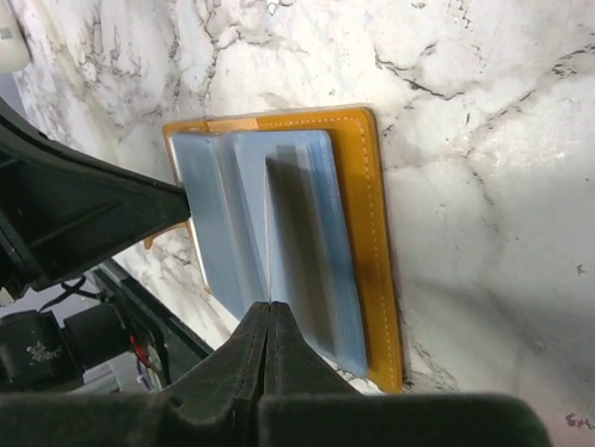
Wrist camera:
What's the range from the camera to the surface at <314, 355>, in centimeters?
Approx. 10 cm.
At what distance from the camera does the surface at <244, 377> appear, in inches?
Approx. 3 in.
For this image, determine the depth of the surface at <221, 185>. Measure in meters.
Approx. 0.22 m.
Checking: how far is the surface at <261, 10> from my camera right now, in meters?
Approx. 0.17 m.
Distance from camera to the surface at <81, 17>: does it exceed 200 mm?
Yes.
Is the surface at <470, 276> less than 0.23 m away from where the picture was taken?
Yes.
